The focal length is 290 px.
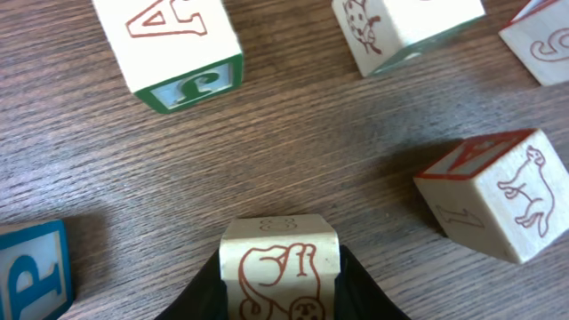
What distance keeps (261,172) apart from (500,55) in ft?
0.36

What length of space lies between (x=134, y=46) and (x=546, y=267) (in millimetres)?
169

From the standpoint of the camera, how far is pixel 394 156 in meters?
0.11

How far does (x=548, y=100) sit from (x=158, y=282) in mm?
171

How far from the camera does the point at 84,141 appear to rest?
97 mm

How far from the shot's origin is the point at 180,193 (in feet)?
0.33

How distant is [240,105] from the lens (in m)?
0.10

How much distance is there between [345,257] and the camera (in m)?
0.08

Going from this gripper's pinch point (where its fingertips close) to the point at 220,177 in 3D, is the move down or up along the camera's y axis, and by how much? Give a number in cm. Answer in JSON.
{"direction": "up", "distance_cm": 2.8}

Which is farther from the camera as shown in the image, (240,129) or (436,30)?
(240,129)

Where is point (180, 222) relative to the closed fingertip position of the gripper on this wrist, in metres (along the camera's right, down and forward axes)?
(-0.035, -0.012, 0.005)

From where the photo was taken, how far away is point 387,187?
0.11 meters

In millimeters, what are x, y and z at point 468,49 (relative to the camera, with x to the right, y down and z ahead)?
(75, -46, 117)

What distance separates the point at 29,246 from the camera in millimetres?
78

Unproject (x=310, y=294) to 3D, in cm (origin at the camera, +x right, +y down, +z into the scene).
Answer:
(0.6, 3.4, 7.4)

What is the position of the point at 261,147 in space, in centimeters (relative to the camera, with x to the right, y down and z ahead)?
(-0.9, -0.5, 10.5)

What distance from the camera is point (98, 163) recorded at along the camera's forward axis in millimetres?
98

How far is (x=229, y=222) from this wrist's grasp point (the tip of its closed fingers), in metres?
0.02

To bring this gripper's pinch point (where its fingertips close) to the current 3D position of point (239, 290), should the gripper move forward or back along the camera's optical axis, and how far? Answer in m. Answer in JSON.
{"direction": "back", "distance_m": 0.023}

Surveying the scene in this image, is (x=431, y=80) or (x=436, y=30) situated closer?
(x=436, y=30)

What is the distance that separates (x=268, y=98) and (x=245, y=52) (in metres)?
0.02

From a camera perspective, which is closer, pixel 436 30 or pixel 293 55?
pixel 436 30

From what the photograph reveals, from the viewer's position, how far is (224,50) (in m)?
0.07

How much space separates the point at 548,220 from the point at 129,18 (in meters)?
0.13

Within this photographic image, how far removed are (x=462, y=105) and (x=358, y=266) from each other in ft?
0.27
